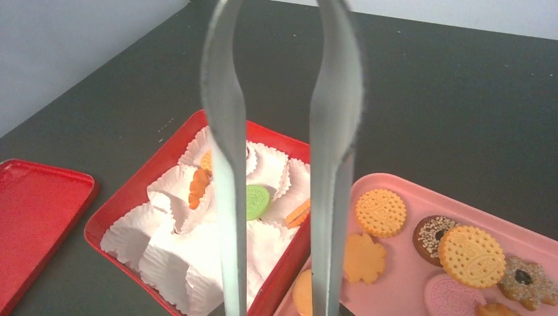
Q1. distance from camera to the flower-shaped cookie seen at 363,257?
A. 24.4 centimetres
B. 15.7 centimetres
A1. A.

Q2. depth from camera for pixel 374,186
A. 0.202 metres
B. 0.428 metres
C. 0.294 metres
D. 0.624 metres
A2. C.

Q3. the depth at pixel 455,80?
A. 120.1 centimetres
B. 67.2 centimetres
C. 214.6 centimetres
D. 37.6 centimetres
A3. D.

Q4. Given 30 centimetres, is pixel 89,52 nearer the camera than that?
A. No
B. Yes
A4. A.

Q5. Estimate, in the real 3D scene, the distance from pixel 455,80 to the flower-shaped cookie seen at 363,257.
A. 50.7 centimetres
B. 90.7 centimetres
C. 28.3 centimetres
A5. C.

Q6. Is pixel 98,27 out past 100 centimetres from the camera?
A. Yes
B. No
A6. B.

